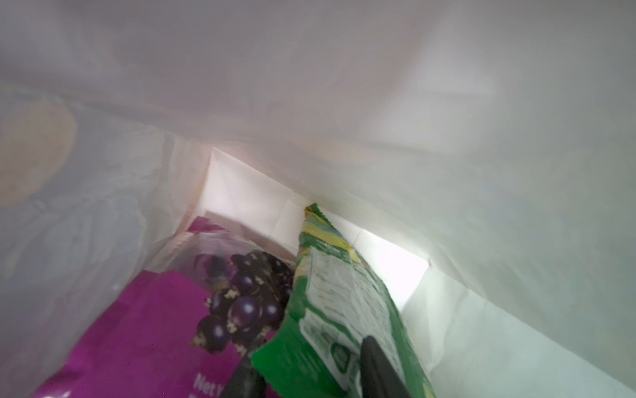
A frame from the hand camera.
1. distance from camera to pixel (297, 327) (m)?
0.089 meters
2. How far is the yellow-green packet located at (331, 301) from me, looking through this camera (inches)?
4.4 inches
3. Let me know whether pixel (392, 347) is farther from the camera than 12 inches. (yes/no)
no
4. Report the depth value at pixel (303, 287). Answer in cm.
11.0 centimeters
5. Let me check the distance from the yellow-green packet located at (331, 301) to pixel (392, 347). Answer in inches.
1.5 inches
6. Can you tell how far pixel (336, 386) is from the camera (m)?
0.083 meters
